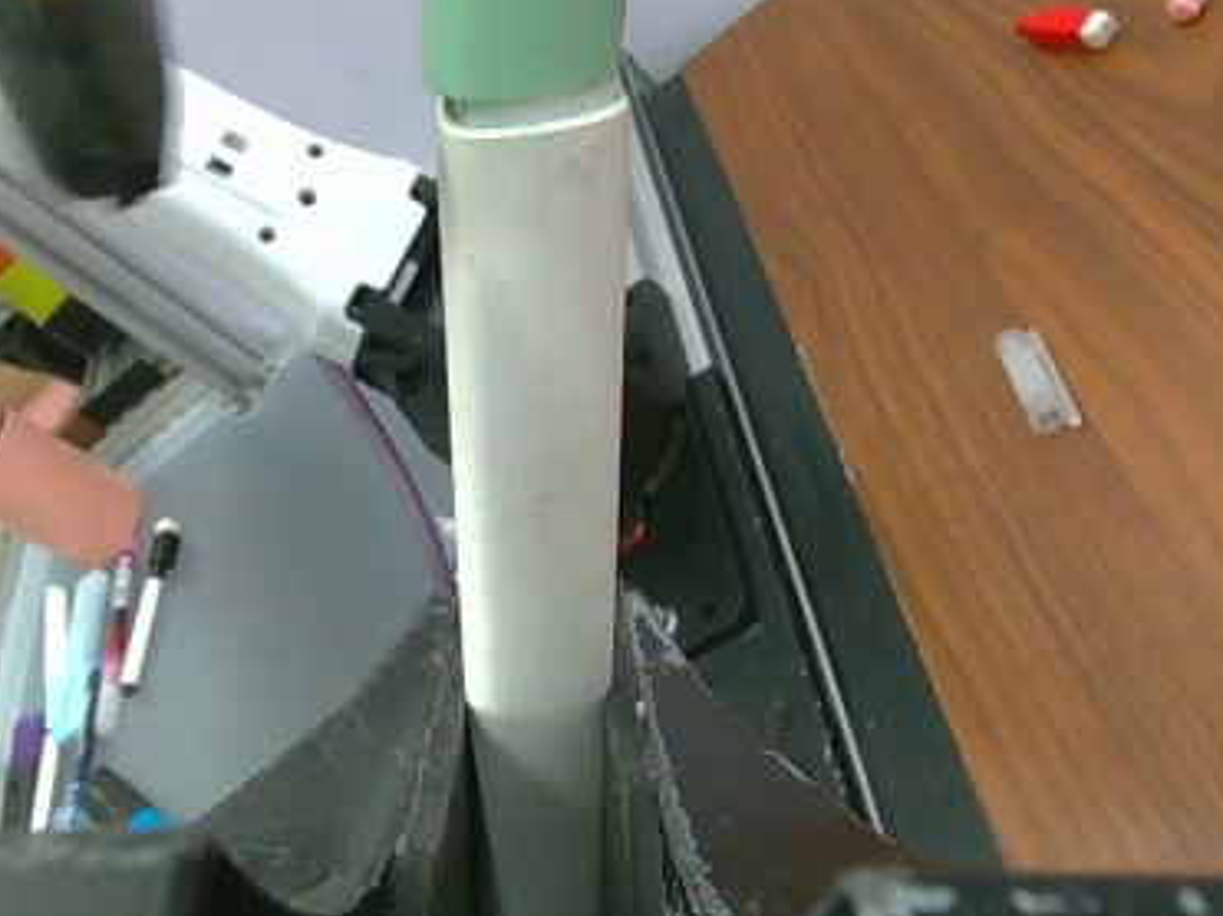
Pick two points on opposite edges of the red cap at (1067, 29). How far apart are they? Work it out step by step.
Actual size: about 3.9 cm
Endpoints: (1016, 29), (1115, 29)
Size in pixels = 1115 - 1016 = 99 px
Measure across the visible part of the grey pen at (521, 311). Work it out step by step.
Actual size: about 1.2 cm
Endpoints: (446, 310), (624, 313)
Size in pixels = sqrt((624 - 446)^2 + (313 - 310)^2) = 178 px
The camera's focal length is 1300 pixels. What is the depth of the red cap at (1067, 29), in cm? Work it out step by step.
Depth = focal length * actual size / size in pixels = 1300 * 3.9 / 99 = 51.2 cm
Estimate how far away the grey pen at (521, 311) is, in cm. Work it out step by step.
Depth = focal length * actual size / size in pixels = 1300 * 1.2 / 178 = 8.8 cm
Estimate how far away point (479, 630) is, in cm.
10.1
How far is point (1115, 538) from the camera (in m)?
0.387
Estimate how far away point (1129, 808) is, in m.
0.344
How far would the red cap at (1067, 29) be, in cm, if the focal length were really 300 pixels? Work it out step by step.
Depth = focal length * actual size / size in pixels = 300 * 3.9 / 99 = 11.8 cm
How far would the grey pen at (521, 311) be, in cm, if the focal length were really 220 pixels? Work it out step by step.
Depth = focal length * actual size / size in pixels = 220 * 1.2 / 178 = 1.5 cm
